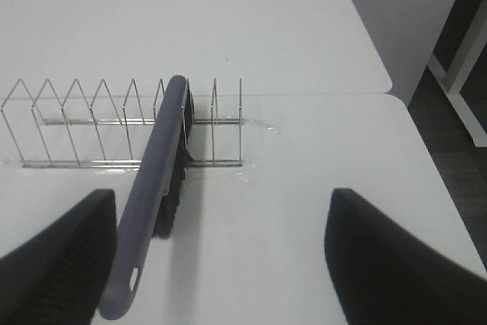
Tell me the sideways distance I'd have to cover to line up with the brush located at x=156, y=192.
5.6 cm left
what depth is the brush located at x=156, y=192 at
38.7 cm
